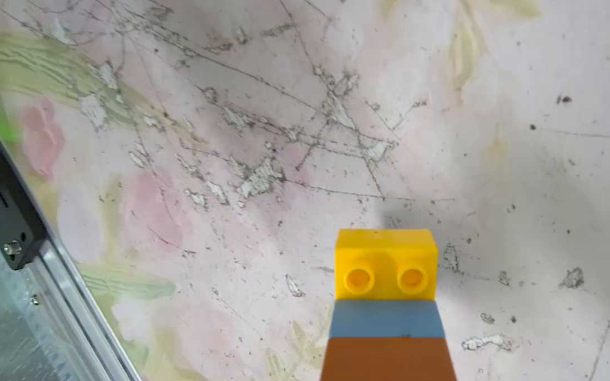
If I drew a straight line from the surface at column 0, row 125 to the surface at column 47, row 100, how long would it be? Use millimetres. ~83 mm
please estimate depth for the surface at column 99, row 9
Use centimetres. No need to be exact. Roughly 28 cm from the viewpoint.
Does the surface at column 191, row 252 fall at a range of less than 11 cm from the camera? no
